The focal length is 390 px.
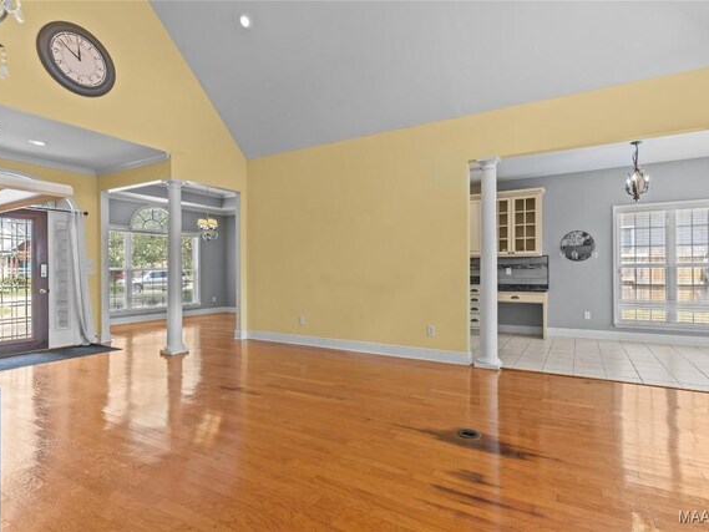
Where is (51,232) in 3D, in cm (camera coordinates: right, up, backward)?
(-460, 51, -595)

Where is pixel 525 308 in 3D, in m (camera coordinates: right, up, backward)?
(3.05, -0.75, -6.86)

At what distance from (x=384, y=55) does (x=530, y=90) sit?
1.67 meters

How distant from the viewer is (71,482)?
2234 millimetres

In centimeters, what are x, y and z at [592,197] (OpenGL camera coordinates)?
(396, 114, -637)

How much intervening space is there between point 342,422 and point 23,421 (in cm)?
253

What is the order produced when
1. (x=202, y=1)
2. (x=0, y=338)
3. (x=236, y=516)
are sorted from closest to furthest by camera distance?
(x=236, y=516) → (x=202, y=1) → (x=0, y=338)

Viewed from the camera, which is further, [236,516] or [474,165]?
[474,165]

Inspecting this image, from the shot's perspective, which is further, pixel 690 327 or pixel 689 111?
pixel 690 327

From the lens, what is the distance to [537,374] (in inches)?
170

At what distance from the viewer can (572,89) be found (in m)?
4.05

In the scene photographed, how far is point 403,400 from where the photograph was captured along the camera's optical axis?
3.53 m

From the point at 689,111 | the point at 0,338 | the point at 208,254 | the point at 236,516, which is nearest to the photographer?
the point at 236,516

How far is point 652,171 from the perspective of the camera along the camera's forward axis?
19.6ft

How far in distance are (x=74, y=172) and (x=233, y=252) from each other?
16.2ft

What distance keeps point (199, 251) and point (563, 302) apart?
8.40 meters

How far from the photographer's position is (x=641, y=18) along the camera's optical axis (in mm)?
3372

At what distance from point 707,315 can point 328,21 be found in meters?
6.72

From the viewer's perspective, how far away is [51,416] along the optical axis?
10.6 feet

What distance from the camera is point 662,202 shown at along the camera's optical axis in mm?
5924

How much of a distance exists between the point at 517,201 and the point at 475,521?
19.3ft

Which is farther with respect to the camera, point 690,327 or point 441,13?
point 690,327

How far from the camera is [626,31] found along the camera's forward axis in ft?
11.5
